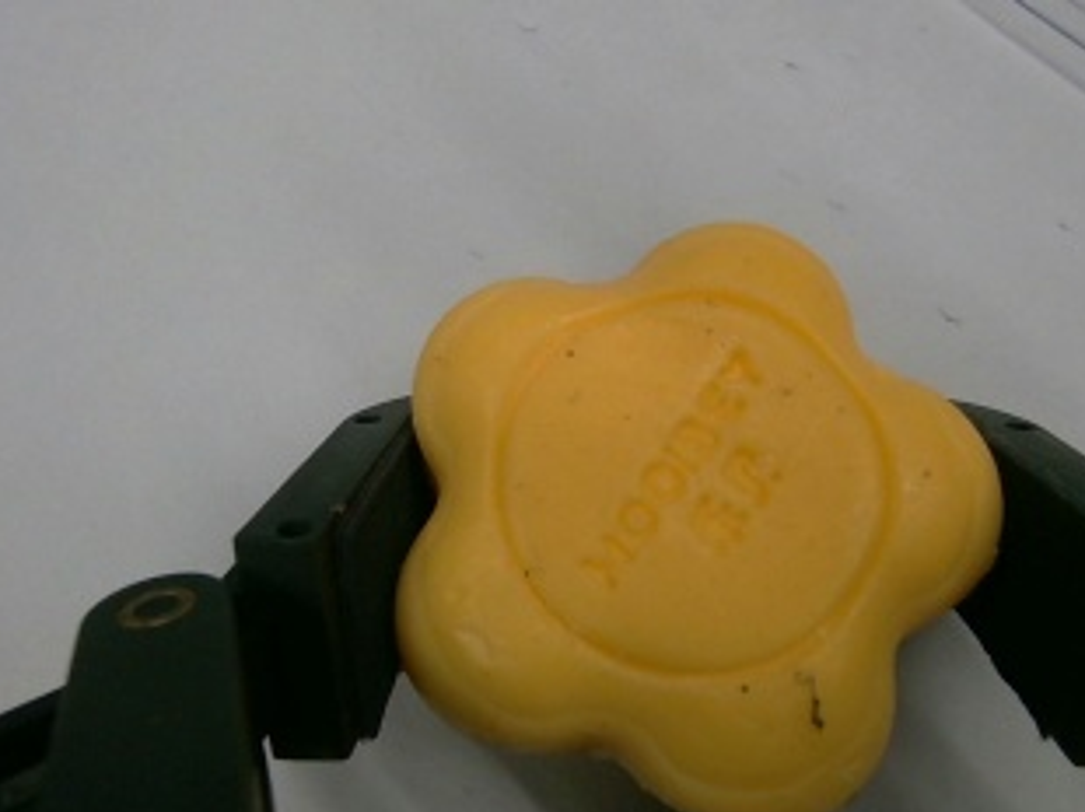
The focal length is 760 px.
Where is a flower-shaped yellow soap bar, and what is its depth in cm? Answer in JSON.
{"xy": [715, 516], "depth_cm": 6.6}
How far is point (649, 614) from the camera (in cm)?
6.4
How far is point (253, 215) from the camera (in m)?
0.124
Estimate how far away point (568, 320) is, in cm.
7.3
